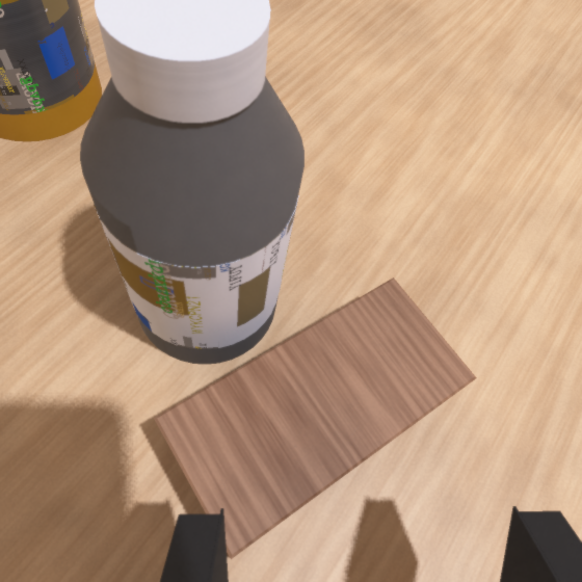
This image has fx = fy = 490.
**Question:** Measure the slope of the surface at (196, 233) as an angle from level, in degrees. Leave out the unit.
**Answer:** 60

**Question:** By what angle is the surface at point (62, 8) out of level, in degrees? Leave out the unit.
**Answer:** 90

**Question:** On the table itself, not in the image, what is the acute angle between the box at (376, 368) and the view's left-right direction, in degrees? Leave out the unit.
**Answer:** 34

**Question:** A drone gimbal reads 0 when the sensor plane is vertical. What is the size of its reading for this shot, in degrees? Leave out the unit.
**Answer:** 61

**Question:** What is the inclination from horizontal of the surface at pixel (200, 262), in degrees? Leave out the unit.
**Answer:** 89

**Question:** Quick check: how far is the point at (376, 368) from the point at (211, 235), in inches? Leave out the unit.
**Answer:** 2.9

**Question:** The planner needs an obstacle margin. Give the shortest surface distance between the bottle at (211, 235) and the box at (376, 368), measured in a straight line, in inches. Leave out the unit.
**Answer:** 0.4

